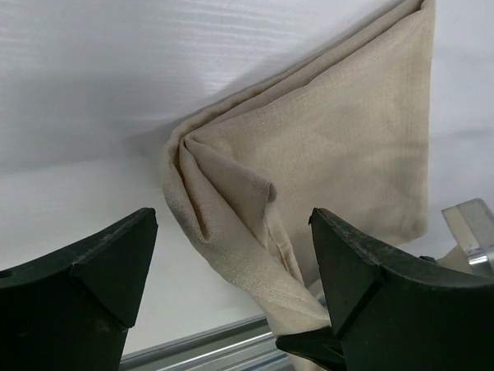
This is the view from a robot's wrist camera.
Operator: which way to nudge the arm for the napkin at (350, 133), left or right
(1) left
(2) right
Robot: (2)
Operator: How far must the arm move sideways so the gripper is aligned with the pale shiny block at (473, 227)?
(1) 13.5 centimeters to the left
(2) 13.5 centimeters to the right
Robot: (2)
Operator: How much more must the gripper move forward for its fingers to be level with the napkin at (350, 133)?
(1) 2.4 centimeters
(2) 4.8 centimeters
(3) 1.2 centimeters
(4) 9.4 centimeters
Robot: (4)
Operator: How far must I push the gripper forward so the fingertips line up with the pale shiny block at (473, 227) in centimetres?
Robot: 1.0 centimeters
